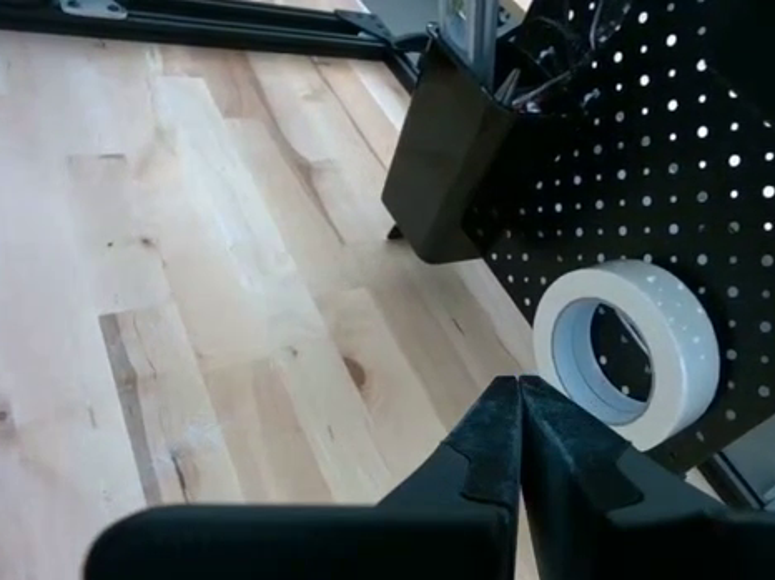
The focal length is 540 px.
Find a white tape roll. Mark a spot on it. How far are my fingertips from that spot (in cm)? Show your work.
Where the fingertips would meet: at (520, 392), depth ≈ 10.9 cm
White tape roll: at (632, 285), depth ≈ 29.8 cm
Forward = object depth - fingertip depth = 29.8 - 10.9 = 18.9 cm
Right of the fingertips ≈ 8.1 cm
Down from the fingertips ≈ -2.7 cm
Total distance = √(forward² + right² + down²) = √(18.9² + 8.1² + (-2.7)²) = 20.7 cm
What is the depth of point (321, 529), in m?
0.03
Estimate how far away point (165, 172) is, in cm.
41.8
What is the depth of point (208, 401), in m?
0.31
